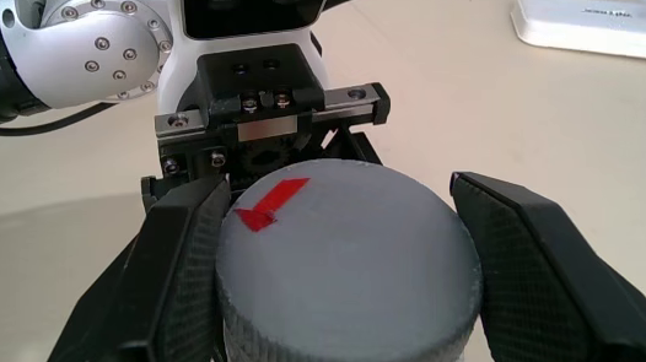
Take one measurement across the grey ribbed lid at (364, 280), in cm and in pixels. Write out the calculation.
True size ~ 4.4 cm
Edges: (219, 280), (480, 280)
Apparent size = 480 - 219 = 261 px
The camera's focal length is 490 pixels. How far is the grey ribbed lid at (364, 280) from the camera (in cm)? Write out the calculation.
Distance = focal length * true size / apparent size = 490 * 4.4 / 261 = 8.3 cm
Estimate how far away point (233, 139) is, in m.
0.146
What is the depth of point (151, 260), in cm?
6.9
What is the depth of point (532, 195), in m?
0.082
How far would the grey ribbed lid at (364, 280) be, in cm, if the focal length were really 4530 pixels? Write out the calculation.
Distance = focal length * true size / apparent size = 4530 * 4.4 / 261 = 76.4 cm
